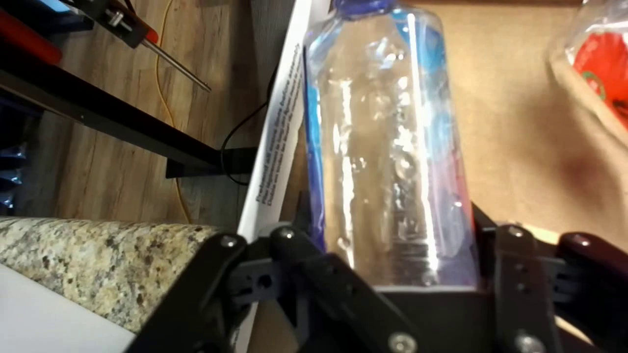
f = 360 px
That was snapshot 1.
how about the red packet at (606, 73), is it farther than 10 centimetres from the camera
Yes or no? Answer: yes
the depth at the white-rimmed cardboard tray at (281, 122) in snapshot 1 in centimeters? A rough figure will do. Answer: ~19 centimetres
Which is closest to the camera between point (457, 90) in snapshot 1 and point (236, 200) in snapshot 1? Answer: point (457, 90) in snapshot 1
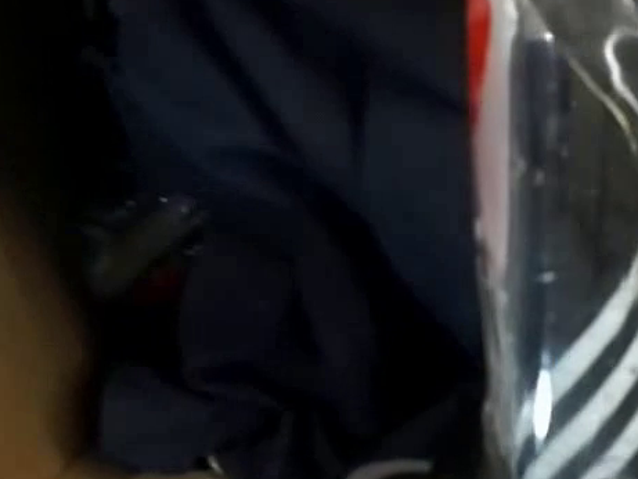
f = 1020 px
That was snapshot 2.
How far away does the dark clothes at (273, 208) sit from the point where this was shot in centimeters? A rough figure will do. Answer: ~47 centimetres
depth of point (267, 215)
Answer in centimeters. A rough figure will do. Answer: ~48 centimetres
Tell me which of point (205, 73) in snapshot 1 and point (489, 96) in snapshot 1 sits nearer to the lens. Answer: point (489, 96) in snapshot 1
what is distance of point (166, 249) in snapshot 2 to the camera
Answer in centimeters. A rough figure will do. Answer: ~58 centimetres
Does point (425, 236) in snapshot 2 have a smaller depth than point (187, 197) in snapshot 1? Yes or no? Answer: yes
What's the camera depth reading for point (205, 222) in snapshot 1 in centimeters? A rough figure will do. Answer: ~111 centimetres
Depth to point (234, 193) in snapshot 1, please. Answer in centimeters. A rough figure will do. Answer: ~111 centimetres
